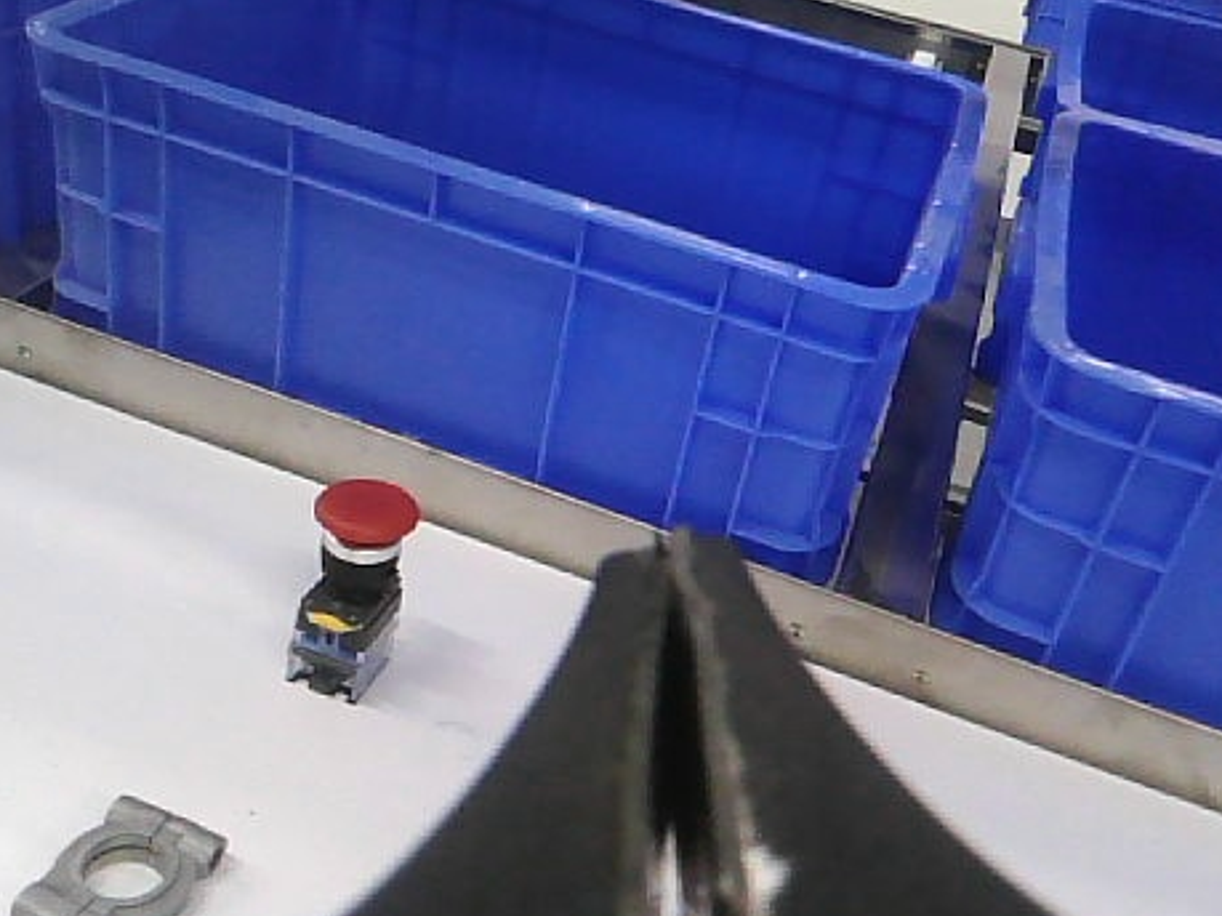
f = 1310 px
How much is the width of the red button?
Options: 0.8 inches | 1.5 inches
1.5 inches
